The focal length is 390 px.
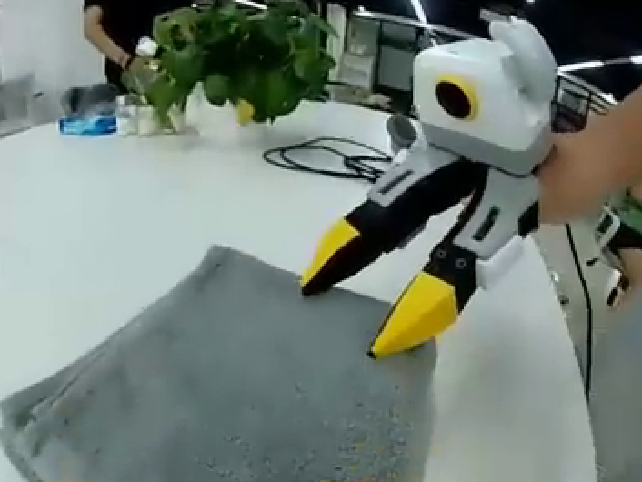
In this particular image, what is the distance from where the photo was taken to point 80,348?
0.663 feet

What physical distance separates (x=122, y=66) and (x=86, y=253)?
1.275 m

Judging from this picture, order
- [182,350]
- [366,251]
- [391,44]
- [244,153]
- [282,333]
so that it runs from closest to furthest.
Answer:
[182,350] < [282,333] < [366,251] < [244,153] < [391,44]

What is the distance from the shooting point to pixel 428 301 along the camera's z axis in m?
0.182

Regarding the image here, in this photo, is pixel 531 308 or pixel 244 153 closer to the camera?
pixel 531 308

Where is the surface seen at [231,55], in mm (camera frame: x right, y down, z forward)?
(-130, -323, 598)

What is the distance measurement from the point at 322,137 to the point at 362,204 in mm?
687

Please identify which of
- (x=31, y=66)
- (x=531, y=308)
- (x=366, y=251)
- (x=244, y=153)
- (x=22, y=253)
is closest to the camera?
(x=366, y=251)

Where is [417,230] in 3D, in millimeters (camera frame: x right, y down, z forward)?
(66, -9, 257)

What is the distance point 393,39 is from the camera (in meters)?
6.256

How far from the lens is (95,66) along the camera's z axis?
7.062 feet

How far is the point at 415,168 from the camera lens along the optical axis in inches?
9.92

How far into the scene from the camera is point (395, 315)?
18.6cm

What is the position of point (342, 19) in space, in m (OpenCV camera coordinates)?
(0.653, -4.041, 6.224)

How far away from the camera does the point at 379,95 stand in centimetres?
662.1

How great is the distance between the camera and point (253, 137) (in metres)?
0.796

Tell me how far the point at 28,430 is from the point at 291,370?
0.127m

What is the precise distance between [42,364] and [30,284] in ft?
0.338

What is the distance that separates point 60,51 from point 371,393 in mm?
3148

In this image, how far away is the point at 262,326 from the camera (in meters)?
0.202

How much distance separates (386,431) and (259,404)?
0.060m

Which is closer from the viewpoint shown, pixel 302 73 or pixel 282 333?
pixel 282 333

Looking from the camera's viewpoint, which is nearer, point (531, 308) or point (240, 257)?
point (240, 257)
